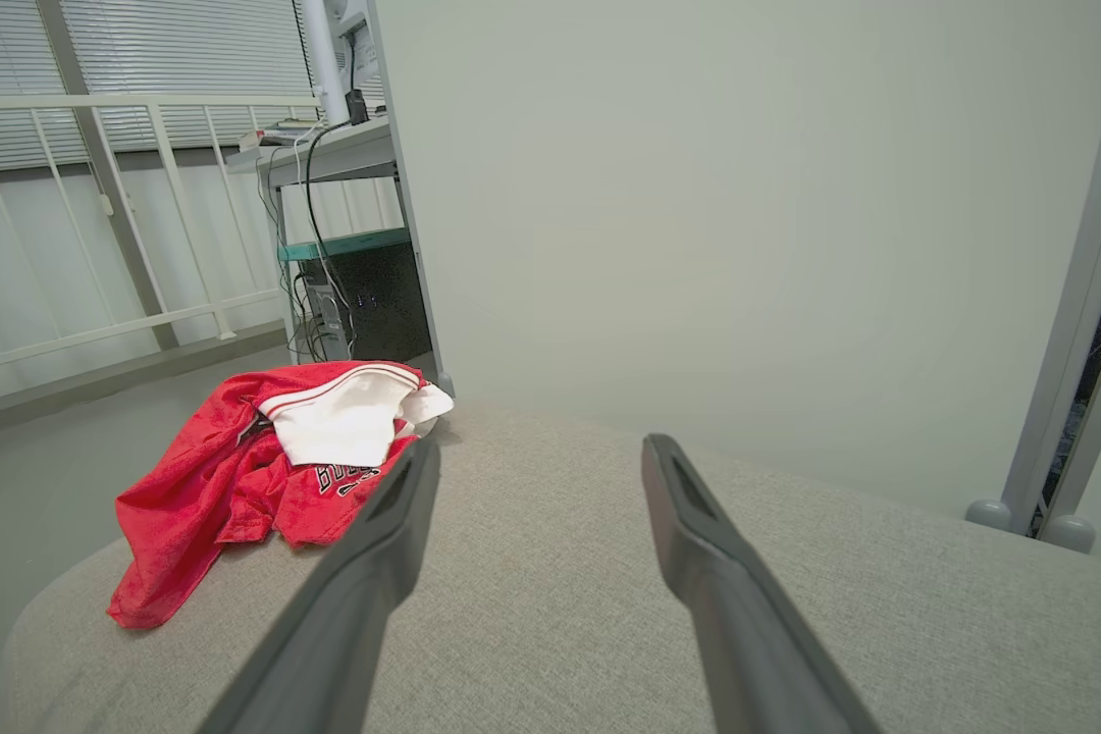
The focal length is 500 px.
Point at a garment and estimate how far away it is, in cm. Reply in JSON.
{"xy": [286, 447], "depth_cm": 42.4}
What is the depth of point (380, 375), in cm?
47.0
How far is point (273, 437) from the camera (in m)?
0.45
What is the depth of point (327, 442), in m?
0.42
